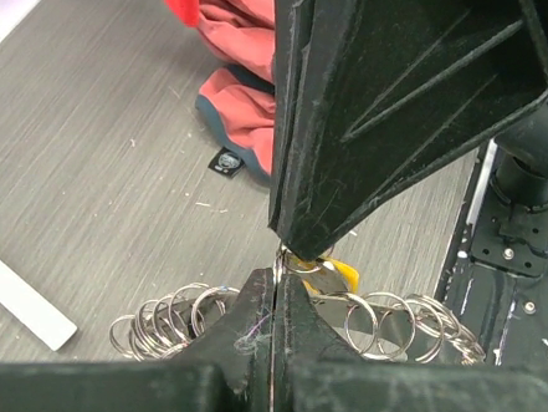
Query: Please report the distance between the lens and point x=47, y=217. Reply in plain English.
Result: The camera is 0.56 meters from point x=47, y=217.
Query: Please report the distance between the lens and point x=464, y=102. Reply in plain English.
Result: Somewhere near 0.12 meters.
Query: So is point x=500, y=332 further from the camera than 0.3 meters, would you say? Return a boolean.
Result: true
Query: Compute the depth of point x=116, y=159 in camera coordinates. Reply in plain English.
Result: Depth: 0.60 meters.
